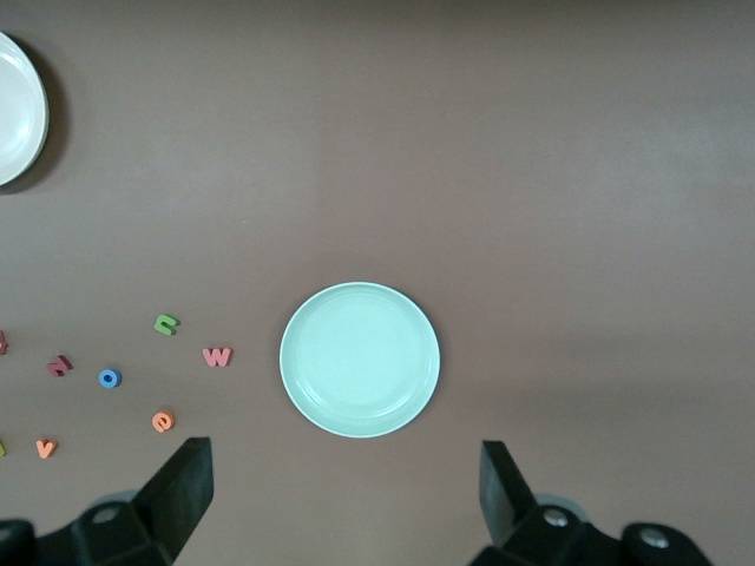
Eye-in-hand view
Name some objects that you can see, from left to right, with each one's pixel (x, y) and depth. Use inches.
1. orange letter: [45, 448], 24.3 in
2. blue letter o: [110, 377], 23.8 in
3. orange letter: [163, 421], 23.9 in
4. pink letter w: [214, 357], 23.4 in
5. turquoise plate: [358, 359], 22.9 in

